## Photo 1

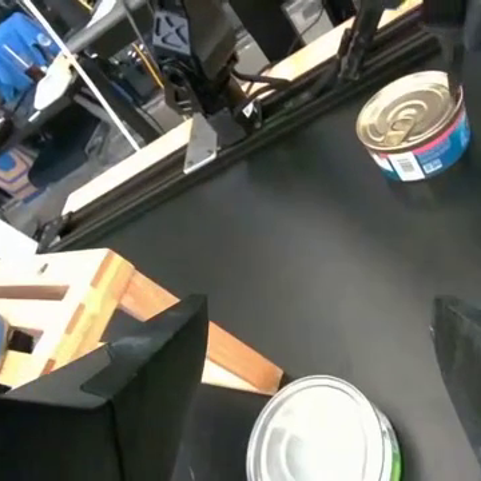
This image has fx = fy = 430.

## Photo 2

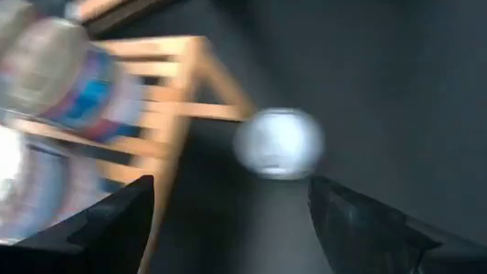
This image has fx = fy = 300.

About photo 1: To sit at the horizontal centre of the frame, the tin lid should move left.
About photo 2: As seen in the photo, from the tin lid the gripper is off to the right.
